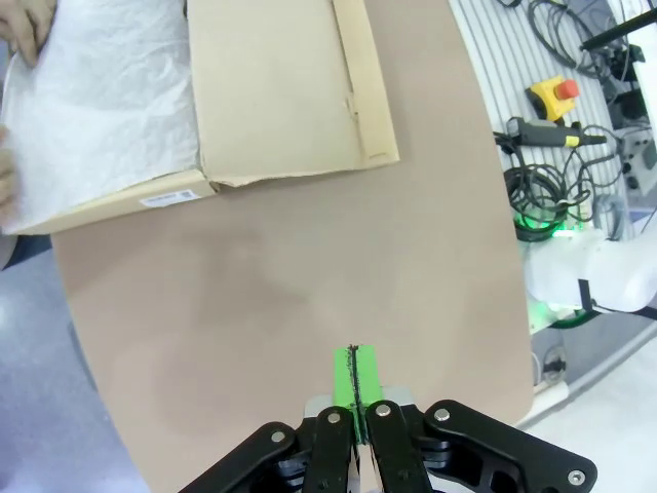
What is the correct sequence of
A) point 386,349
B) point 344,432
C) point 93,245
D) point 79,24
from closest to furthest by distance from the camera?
point 344,432 < point 79,24 < point 93,245 < point 386,349

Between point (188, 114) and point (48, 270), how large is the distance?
1204 millimetres

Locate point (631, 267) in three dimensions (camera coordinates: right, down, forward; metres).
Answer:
(0.442, 0.001, 0.432)

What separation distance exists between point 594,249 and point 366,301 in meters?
0.400

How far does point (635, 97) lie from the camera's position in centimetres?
62.0

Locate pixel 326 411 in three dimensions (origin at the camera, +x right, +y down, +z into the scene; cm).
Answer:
(-0.3, 4.3, 10.4)

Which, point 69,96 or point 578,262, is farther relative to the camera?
point 578,262

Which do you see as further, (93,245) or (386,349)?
(386,349)

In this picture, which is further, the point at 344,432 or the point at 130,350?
the point at 130,350

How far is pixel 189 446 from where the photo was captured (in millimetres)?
418

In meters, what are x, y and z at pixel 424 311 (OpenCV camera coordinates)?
(0.115, 0.059, 0.472)

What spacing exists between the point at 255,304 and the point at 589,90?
0.850 metres

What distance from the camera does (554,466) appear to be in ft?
0.222

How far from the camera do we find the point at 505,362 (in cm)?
51.0

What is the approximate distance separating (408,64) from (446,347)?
387mm

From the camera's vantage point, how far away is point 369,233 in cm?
44.7

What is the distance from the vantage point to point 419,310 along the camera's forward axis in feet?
1.541

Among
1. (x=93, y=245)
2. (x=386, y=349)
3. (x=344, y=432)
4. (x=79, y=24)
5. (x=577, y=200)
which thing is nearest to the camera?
(x=344, y=432)

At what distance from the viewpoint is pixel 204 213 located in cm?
40.3

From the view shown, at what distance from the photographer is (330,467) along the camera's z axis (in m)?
0.080

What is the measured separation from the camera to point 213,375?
1.374 ft

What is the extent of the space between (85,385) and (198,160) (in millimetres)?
1291

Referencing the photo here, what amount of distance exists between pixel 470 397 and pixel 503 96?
1.812ft
